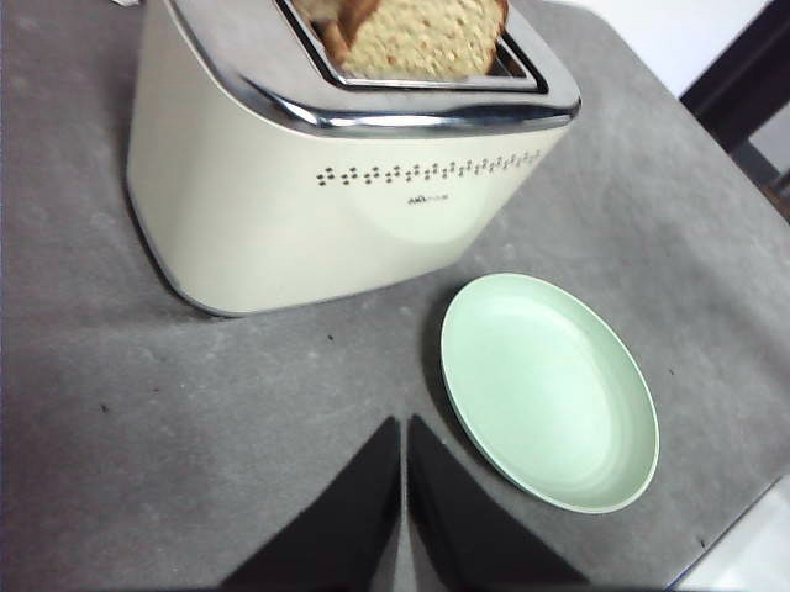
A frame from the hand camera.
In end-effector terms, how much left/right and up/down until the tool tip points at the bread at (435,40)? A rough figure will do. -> right 2 centimetres, up 9 centimetres
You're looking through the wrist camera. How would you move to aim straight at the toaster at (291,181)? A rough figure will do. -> left 5 centimetres, up 3 centimetres
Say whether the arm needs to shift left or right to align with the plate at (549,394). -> right
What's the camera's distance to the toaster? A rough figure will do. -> 27 centimetres
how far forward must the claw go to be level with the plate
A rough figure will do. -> 30 centimetres
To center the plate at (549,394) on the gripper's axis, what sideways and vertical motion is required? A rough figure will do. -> right 12 centimetres, down 17 centimetres
